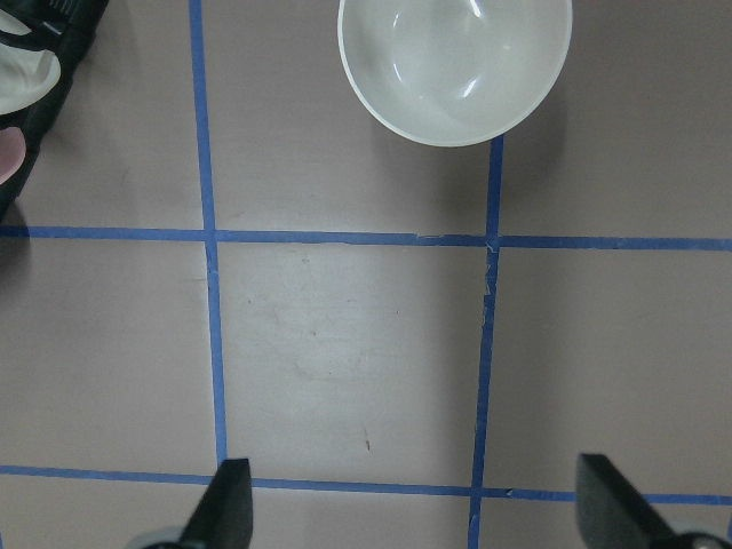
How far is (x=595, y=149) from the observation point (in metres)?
0.42

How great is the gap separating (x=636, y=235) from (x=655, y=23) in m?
0.16

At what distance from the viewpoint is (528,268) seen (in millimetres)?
443

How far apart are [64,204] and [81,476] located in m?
0.26

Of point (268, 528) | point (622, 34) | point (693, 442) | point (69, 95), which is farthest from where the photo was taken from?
point (268, 528)

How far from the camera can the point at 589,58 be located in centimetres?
40.4

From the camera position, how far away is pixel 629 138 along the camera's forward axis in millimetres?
416

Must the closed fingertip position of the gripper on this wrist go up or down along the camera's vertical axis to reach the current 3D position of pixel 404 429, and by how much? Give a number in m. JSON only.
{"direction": "down", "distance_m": 0.081}

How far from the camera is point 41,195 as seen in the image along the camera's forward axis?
17.70 inches

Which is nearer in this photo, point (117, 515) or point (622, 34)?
point (622, 34)

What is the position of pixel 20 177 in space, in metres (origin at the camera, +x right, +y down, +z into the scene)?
(-0.289, -0.082, 0.438)

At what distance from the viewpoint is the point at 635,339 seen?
1.484ft

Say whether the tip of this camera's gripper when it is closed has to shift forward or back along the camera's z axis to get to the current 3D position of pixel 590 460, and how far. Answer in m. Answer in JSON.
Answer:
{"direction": "back", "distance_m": 0.023}

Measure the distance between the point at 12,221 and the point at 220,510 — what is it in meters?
0.45

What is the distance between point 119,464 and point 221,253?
0.23 meters

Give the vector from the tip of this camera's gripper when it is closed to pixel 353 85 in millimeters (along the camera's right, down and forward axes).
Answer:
(-22, -183, 187)

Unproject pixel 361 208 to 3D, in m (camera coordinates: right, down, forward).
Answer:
(-0.006, -0.056, 0.439)

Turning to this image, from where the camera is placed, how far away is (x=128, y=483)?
51.0 cm

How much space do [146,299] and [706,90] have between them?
1.593ft

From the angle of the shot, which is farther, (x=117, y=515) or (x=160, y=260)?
(x=117, y=515)

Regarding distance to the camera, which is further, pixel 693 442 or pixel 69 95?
pixel 693 442

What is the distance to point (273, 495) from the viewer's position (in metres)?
0.51

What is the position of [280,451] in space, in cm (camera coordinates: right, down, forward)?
(-8.2, 16.2, 49.4)

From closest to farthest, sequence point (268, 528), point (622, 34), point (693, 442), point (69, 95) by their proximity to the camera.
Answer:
point (622, 34)
point (69, 95)
point (693, 442)
point (268, 528)

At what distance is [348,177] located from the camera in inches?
17.07

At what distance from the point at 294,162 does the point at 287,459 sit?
271mm

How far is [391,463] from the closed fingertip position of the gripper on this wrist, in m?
0.35
